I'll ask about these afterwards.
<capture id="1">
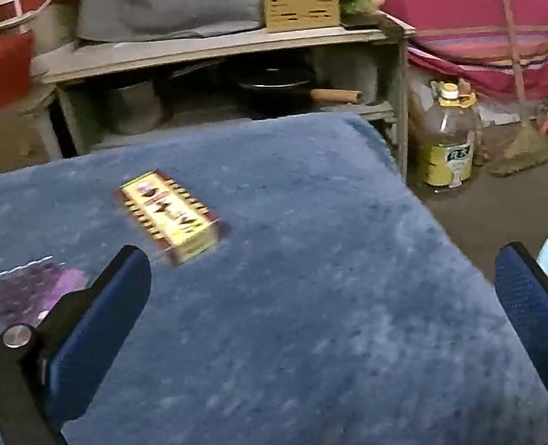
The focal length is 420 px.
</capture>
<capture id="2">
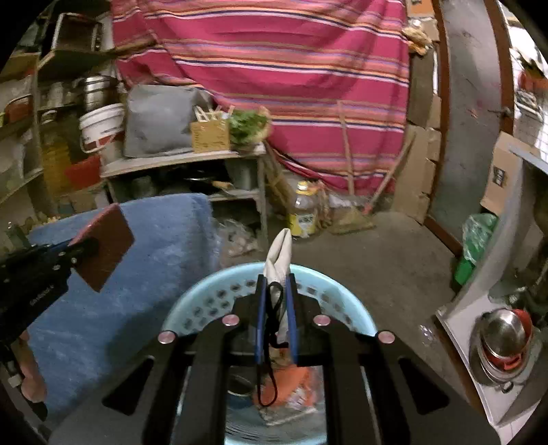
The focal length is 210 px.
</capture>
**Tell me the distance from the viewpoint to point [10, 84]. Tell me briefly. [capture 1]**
Depth: 29.4 inches.

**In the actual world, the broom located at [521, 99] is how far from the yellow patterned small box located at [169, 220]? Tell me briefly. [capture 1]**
Looks like 53.0 inches.

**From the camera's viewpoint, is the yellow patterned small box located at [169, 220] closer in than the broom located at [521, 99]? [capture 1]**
Yes.

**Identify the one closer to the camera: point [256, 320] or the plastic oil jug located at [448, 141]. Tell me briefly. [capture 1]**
That's point [256, 320].

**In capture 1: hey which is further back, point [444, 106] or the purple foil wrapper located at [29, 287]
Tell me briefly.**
Point [444, 106] is the more distant one.

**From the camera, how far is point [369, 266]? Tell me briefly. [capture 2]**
Looks like 40.3 inches.

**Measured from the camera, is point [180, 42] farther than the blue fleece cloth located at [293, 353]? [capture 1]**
Yes.

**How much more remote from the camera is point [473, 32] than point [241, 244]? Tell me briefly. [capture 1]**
Estimated 31.9 inches.

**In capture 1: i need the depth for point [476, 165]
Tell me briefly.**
About 50.8 inches.

